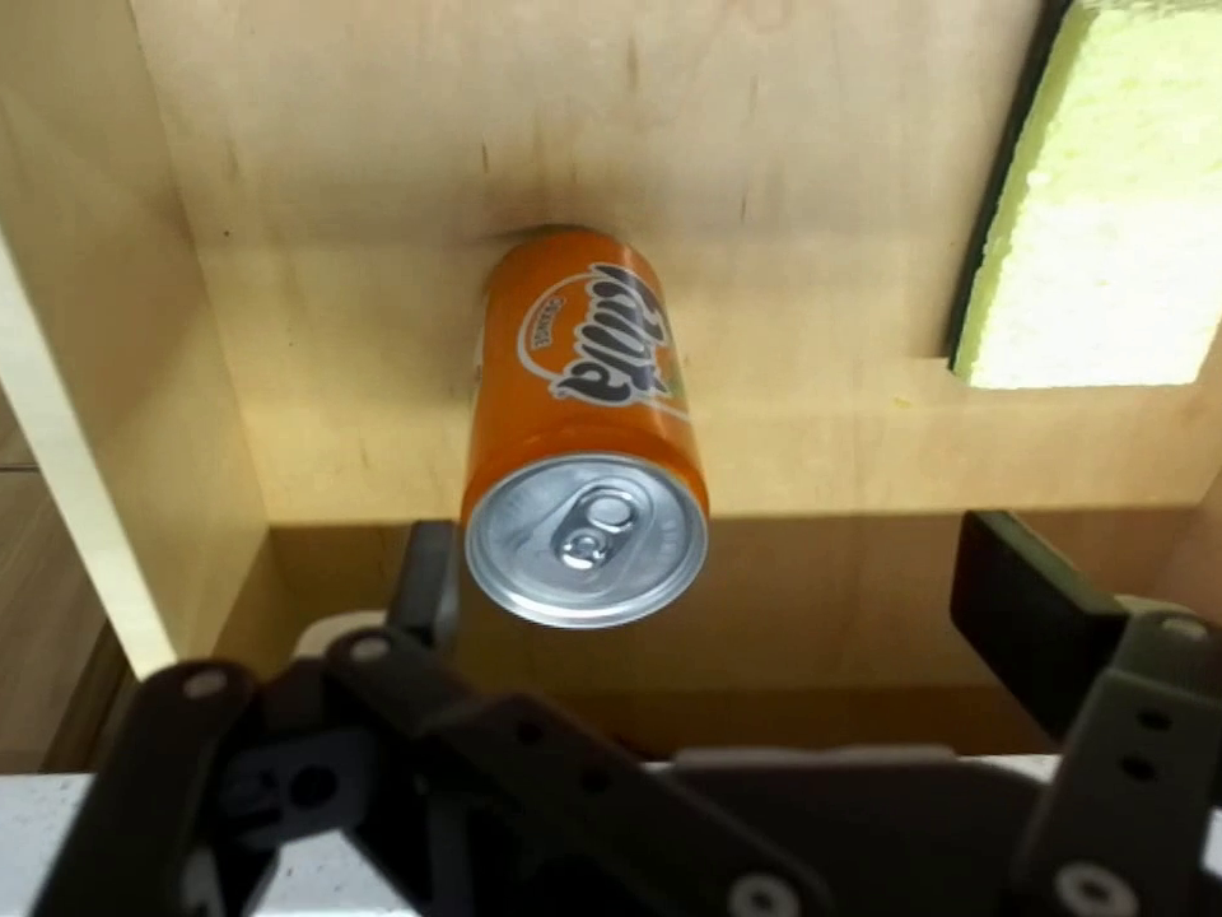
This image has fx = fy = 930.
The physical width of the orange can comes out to 5.1 cm.
